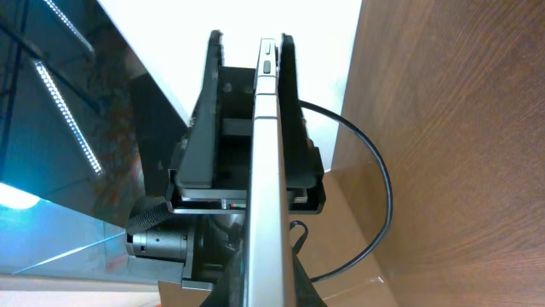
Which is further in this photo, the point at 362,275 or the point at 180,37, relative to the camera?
the point at 362,275

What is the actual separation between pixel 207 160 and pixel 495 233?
40.1 centimetres

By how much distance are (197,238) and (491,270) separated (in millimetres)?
417

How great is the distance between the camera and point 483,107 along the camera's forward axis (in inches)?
12.17

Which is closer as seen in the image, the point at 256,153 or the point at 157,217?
the point at 256,153

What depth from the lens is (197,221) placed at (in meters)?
0.237

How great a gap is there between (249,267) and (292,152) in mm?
94

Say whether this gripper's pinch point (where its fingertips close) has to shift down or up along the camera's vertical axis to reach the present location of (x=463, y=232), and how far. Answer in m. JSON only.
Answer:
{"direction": "down", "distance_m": 0.088}

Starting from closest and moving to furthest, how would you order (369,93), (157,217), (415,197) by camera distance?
1. (157,217)
2. (415,197)
3. (369,93)

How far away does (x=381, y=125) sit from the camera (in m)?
0.563

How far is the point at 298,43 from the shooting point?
50.3cm

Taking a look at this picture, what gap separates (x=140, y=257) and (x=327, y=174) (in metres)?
0.918

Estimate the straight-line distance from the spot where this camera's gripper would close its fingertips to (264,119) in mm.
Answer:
47

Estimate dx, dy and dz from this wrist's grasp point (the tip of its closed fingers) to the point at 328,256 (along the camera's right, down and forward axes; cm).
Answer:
(19.4, 31.1, 82.4)

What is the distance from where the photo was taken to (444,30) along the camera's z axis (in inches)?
12.73

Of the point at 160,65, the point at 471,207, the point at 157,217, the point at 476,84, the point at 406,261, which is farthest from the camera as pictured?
the point at 406,261

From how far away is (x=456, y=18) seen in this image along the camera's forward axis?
30.3 centimetres

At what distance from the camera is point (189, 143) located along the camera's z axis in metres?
0.145

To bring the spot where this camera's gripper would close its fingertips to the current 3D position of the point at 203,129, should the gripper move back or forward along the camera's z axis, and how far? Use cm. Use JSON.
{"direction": "forward", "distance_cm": 4.8}

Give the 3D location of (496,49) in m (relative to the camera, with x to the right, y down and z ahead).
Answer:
(0.225, -0.102, 0.272)

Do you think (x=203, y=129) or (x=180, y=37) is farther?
(x=180, y=37)

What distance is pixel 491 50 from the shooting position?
0.907 ft

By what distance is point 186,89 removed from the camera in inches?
20.00

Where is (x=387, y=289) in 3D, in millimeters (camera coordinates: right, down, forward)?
(373, 433, 868)

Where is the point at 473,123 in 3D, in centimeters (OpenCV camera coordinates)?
(24.5, -3.5, 33.0)

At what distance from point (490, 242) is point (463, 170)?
0.103 m

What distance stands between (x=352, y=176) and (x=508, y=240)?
0.516 m
